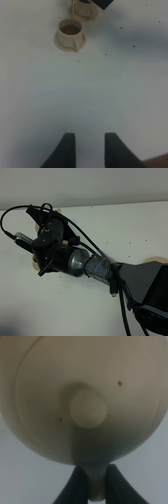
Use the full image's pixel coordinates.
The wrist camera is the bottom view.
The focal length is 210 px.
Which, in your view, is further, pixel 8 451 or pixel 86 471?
pixel 8 451

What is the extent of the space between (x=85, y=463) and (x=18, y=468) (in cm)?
33.9

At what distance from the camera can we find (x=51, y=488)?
41.9 cm

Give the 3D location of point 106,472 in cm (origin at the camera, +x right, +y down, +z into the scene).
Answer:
(1.1, 2.5, 10.4)

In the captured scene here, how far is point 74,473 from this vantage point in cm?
10.4

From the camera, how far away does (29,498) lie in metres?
0.418

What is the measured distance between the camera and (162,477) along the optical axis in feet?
1.464

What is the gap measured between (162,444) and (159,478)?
0.257 ft

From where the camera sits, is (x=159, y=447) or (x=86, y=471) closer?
(x=86, y=471)

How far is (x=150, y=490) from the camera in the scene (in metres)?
0.458

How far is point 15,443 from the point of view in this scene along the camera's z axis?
16.38 inches

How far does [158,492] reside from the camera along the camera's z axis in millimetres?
458

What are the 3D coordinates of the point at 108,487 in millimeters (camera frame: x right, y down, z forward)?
(11, 31, 98)

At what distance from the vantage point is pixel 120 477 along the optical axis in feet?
0.319

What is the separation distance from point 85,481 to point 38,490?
35.1 centimetres
